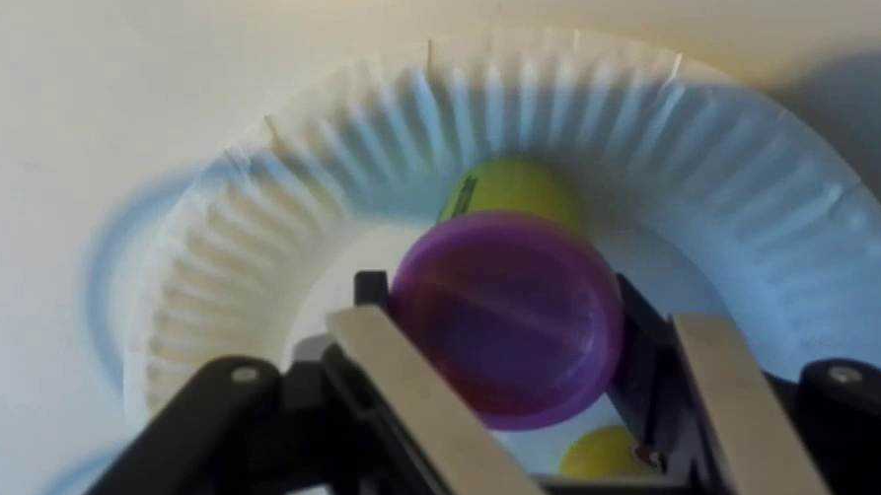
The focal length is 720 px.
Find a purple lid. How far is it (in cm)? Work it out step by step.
Pixel: (510, 319)
Edges: (440, 223), (596, 398)
Apparent span = √((596 - 440)² + (398 - 223)²) = 234 px
Real span ≈ 4.8 cm
Distance from the camera = focal length · real span / apparent span = 720 · 4.8 / 234 = 14.8 cm
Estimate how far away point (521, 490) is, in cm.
8.2
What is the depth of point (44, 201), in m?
0.221
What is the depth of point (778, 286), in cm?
19.0
